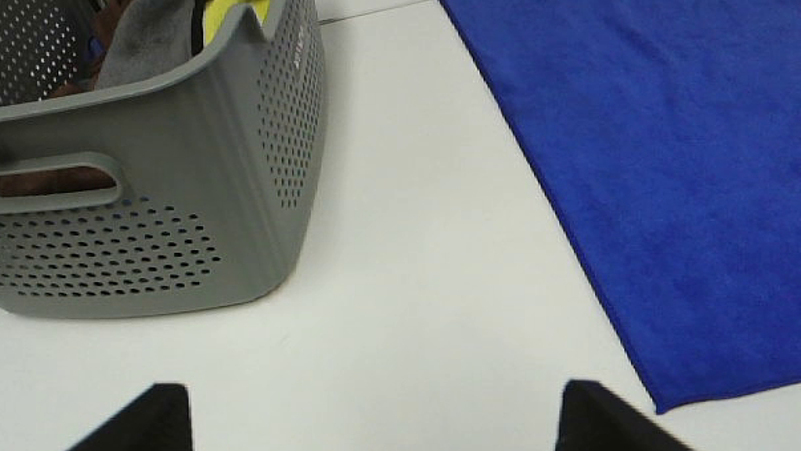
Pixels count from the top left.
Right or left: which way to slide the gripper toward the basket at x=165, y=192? Easy: left.
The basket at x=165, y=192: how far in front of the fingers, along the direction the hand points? 26 cm along the approach axis.
